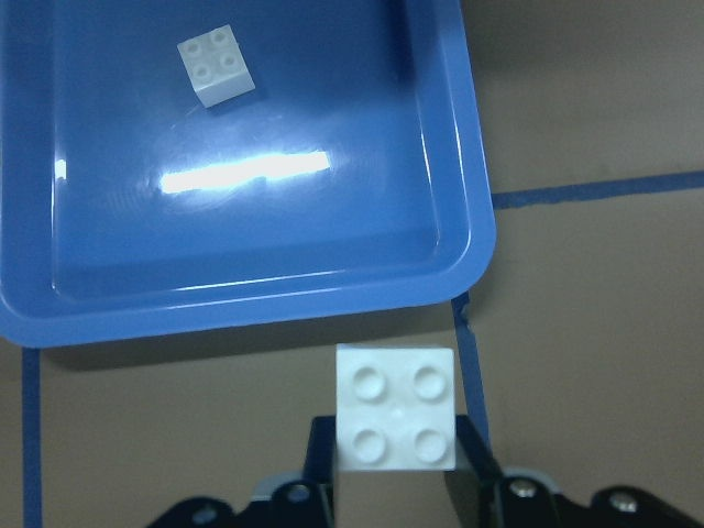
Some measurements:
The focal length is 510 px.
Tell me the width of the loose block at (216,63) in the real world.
3cm
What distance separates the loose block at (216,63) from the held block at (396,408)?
Around 23cm, point to point.
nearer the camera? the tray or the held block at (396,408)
The held block is the nearer one.
